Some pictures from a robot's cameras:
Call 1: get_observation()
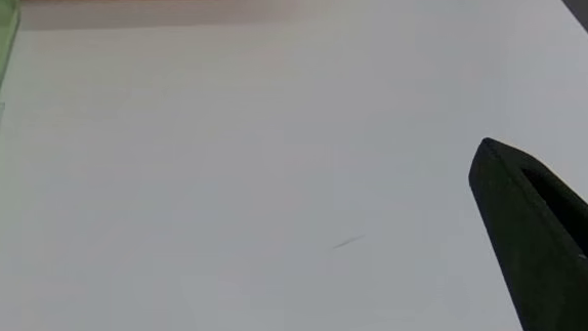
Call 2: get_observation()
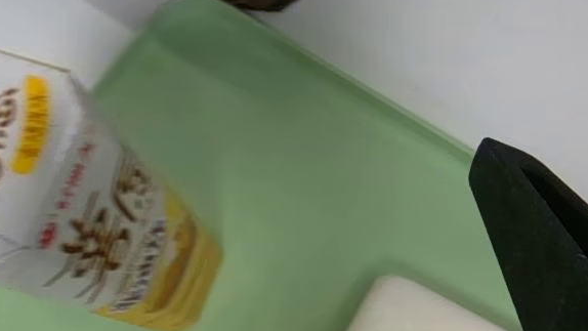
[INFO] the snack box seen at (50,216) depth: 16.8 cm
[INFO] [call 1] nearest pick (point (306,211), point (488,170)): Point (488,170)
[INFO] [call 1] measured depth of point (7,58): 41.8 cm
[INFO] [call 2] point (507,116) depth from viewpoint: 38.6 cm
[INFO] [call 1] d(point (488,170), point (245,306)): 20.6 cm
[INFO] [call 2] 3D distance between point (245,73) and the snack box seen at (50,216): 24.6 cm
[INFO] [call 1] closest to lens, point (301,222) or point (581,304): Point (581,304)
